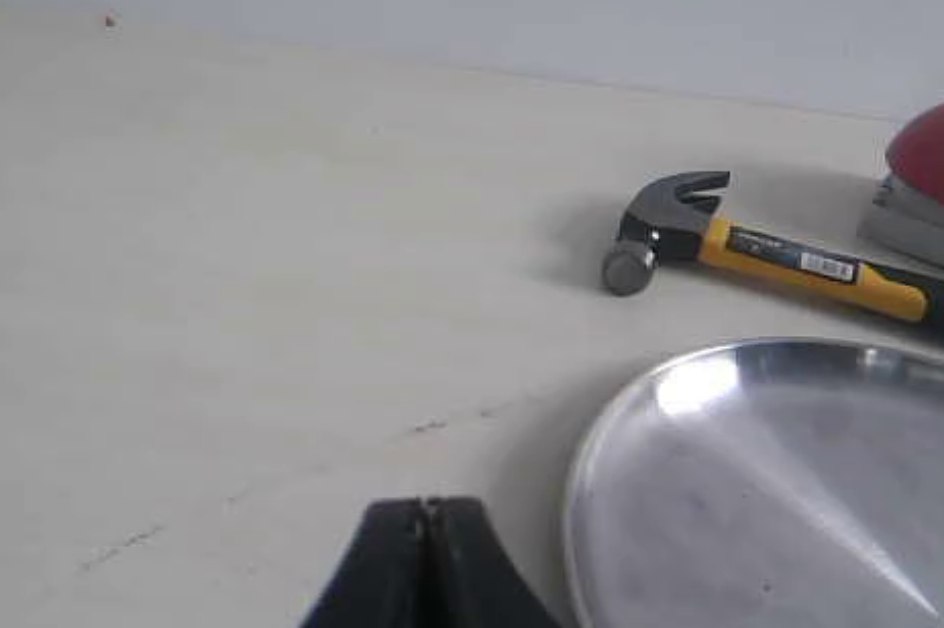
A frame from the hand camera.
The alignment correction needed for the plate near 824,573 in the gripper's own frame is 14 centimetres right and 14 centimetres down.
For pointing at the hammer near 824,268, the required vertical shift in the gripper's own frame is down.
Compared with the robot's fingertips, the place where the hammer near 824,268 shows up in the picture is higher.
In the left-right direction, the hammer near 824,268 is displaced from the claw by 20 centimetres right.
